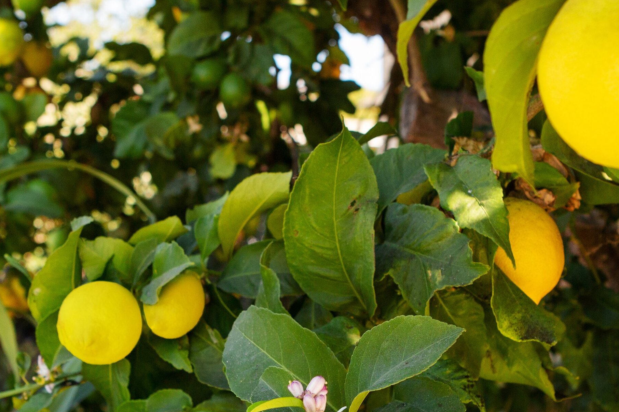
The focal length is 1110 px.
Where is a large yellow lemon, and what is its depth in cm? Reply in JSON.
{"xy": [532, 249], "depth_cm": 70.6}
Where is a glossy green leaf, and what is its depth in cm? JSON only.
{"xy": [518, 70], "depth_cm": 58.1}
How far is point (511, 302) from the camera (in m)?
0.705
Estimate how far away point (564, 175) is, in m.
0.734
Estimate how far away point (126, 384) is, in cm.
83.8
